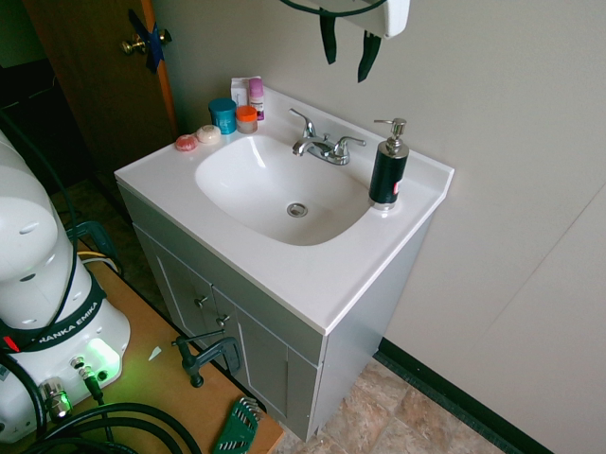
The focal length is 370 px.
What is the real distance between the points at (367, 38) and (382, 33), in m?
0.039
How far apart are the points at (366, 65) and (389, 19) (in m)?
0.104
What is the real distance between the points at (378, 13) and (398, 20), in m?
0.030
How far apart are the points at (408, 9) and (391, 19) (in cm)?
3.5
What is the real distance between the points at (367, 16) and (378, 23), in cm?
2.1
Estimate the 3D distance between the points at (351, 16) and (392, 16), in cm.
8.1
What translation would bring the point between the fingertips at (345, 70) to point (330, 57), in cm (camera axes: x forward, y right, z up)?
1.3, -2.5, 3.0
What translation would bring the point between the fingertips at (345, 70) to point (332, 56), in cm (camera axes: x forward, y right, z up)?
1.4, -2.1, 3.2
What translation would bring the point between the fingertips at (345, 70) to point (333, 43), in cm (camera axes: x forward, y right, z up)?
-0.4, -2.1, 4.6
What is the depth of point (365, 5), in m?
0.537
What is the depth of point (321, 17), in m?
0.629
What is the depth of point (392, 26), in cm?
52.2
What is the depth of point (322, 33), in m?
0.648
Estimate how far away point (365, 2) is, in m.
0.533
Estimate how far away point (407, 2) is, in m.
0.515
